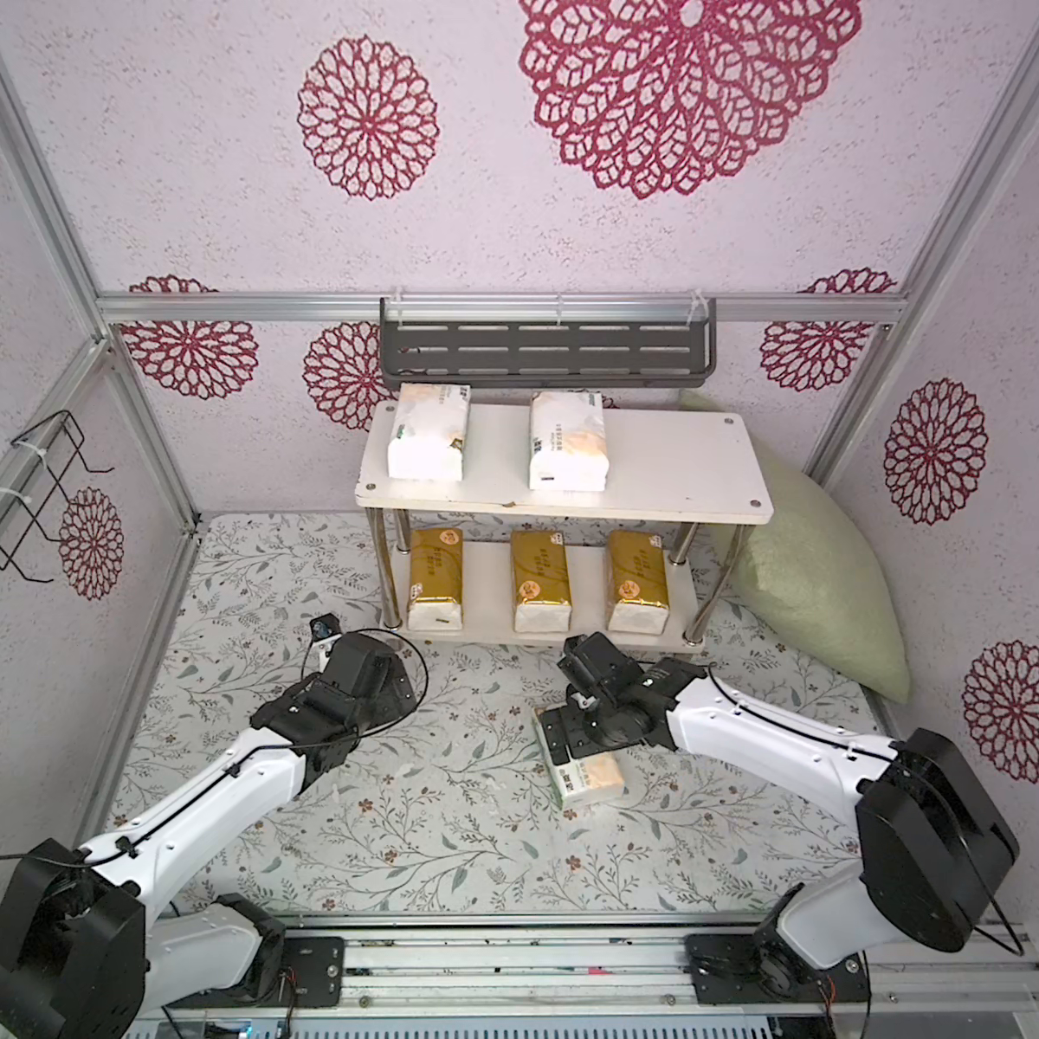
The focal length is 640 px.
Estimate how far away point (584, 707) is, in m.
0.795
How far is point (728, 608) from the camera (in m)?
1.102
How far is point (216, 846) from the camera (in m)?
0.504
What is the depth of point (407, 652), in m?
1.046
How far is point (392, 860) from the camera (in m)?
0.841
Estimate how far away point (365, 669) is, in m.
0.660
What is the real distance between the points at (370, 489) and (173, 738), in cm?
49.6
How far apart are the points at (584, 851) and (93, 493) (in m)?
0.879
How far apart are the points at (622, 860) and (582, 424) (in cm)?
56.0
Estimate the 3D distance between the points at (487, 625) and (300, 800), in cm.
36.7
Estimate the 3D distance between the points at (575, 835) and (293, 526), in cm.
74.5
